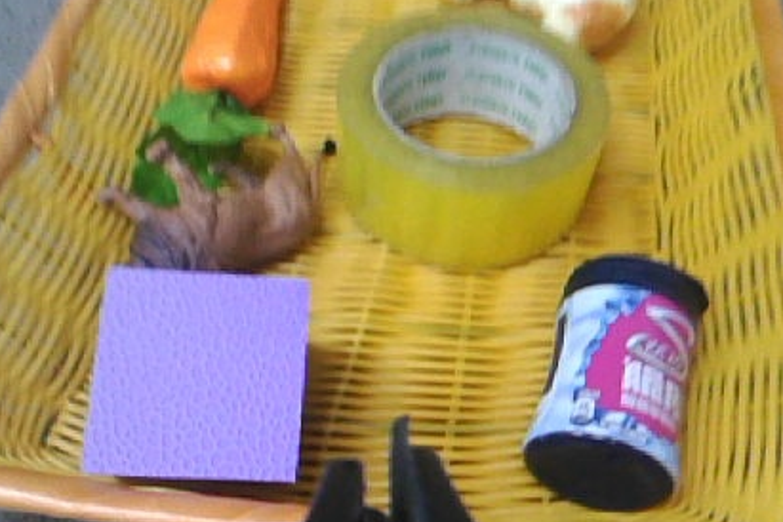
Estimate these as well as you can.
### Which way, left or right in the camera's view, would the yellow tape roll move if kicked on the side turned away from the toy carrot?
Left

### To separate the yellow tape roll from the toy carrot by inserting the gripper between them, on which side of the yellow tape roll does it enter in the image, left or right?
Left

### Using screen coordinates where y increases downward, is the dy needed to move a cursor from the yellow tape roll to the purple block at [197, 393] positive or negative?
Positive

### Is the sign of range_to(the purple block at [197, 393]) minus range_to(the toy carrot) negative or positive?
Negative

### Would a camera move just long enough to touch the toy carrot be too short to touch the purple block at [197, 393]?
No

